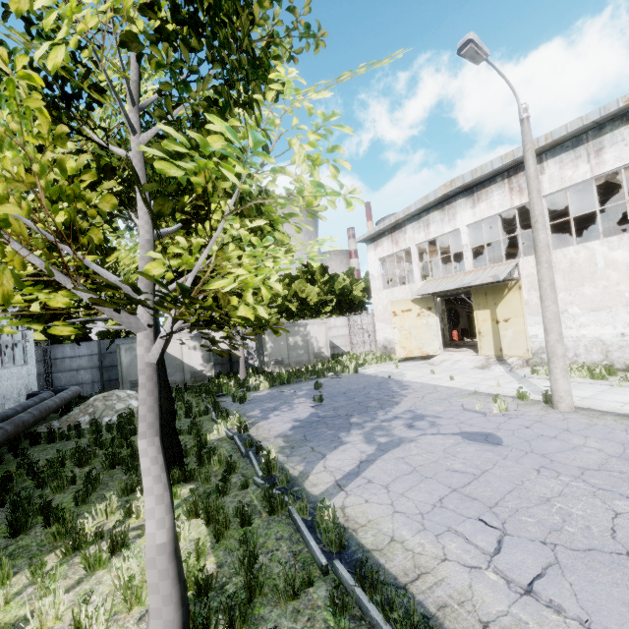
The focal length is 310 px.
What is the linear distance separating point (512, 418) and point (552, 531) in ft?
16.4

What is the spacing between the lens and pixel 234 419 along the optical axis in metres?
11.0

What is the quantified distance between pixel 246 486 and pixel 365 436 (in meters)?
3.51

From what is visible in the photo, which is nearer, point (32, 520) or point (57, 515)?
point (57, 515)

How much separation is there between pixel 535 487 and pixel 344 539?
3418mm

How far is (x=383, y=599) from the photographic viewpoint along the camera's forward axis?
3.31 metres

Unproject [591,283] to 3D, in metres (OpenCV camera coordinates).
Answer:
(11.68, -1.31, 13.28)

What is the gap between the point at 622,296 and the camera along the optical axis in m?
12.4

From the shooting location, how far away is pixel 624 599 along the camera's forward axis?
3.24 m

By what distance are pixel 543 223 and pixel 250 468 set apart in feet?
34.0

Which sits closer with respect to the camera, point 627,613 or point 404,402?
point 627,613

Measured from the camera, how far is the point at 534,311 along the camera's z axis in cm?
1536

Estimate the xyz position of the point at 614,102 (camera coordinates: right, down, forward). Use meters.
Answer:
(11.18, -7.89, 11.71)

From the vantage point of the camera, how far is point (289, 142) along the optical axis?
8.75 ft

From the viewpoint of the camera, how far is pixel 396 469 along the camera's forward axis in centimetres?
653

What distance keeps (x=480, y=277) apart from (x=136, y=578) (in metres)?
17.5

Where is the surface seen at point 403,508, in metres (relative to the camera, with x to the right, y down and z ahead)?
(1.46, 3.19, 5.17)

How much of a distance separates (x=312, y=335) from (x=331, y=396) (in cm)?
1111

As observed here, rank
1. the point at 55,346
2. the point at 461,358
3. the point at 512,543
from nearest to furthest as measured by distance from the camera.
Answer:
the point at 512,543 → the point at 461,358 → the point at 55,346

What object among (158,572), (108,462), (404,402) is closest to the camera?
(158,572)

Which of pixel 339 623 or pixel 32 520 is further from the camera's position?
pixel 32 520

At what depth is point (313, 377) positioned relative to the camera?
1881cm

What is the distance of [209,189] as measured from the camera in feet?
14.1
